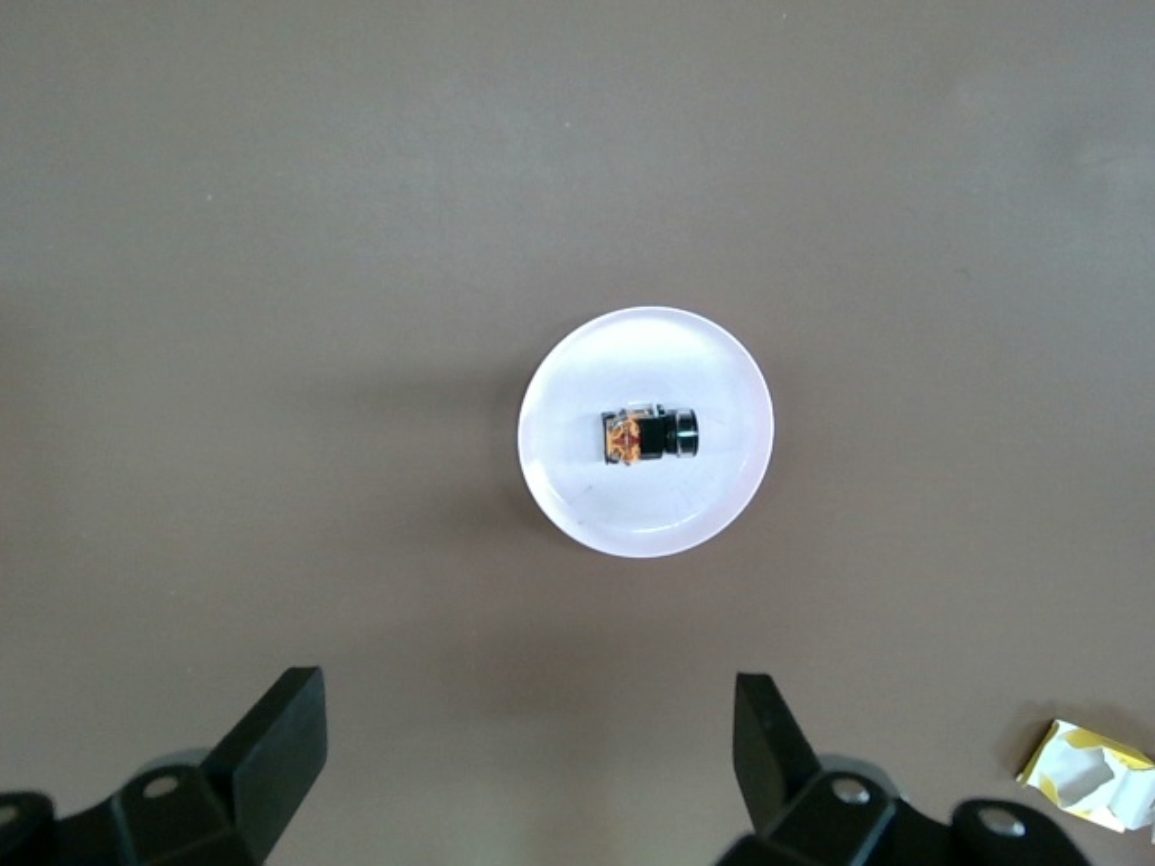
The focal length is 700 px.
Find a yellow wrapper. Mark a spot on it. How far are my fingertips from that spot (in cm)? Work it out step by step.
Where the fingertips would meet: at (535, 690), depth ~ 16.4 cm
Yellow wrapper: at (1089, 773), depth ~ 60.3 cm
Forward = object depth - fingertip depth = 60.3 - 16.4 = 43.9 cm
Right of the fingertips ~ 45.3 cm
Down from the fingertips ~ 23.4 cm
Straight-line distance = sqrt(forward**2 + right**2 + down**2) = sqrt(43.9**2 + 45.3**2 + 23.4**2) = 67.3 cm
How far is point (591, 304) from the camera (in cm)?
49.7
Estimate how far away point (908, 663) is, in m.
0.586
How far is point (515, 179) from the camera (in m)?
0.473
